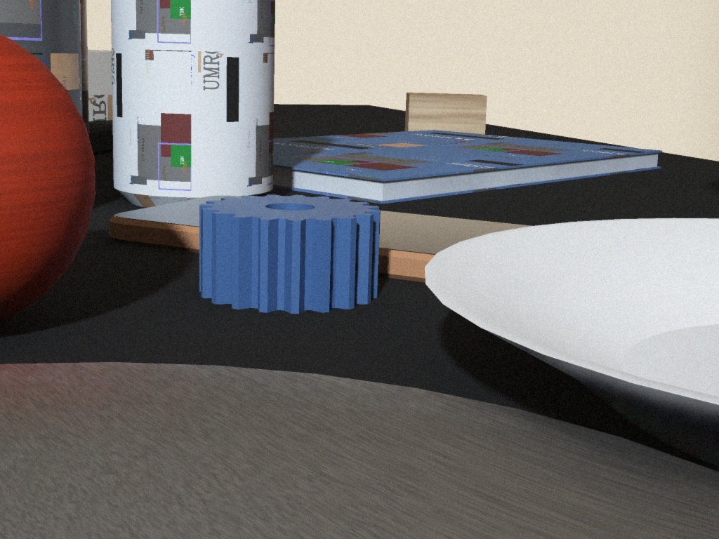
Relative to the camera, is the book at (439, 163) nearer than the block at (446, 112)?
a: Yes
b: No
a
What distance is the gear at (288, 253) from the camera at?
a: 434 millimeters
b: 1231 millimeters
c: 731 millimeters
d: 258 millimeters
d
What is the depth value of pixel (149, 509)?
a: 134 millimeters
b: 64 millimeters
a
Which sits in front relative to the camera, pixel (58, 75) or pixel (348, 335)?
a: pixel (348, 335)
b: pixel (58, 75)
a
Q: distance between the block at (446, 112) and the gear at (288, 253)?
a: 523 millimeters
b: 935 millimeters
a
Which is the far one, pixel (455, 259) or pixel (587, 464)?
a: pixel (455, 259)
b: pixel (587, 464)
a
